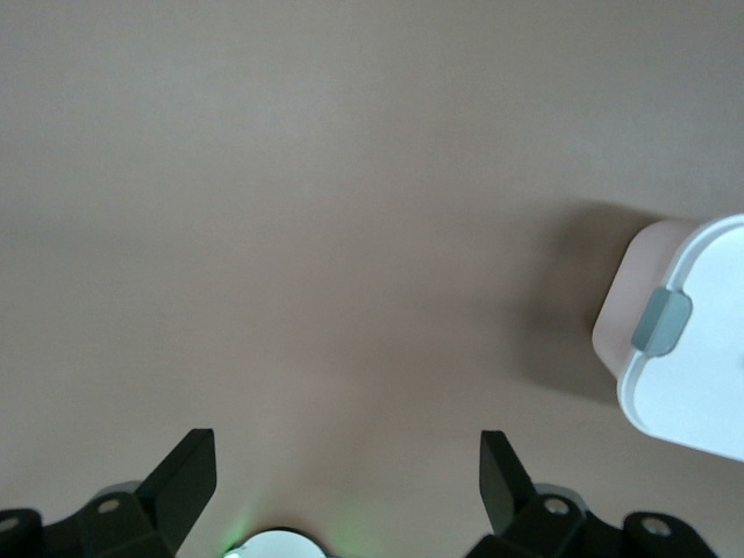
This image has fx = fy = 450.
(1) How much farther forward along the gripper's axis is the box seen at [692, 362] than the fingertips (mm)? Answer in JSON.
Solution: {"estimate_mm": 274}
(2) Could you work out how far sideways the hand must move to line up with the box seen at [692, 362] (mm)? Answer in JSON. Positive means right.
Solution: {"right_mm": 322}
